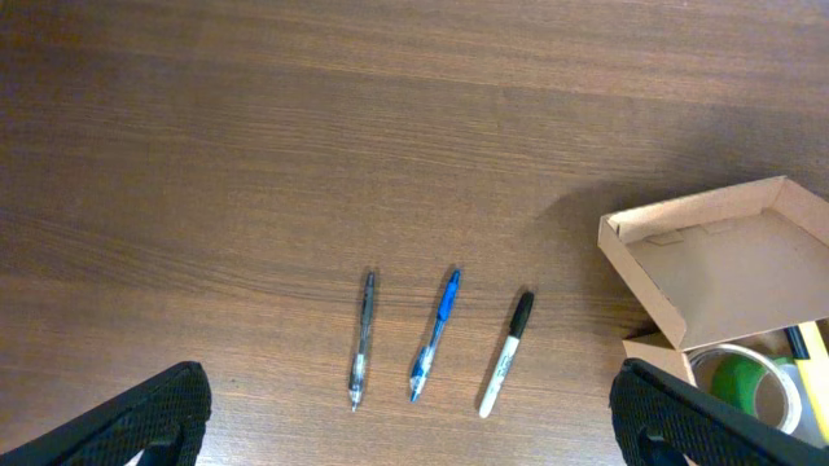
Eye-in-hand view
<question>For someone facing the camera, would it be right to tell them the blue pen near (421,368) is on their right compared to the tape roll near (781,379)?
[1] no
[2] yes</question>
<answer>2</answer>
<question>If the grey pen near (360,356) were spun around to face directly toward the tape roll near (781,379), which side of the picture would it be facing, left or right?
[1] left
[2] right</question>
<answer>2</answer>
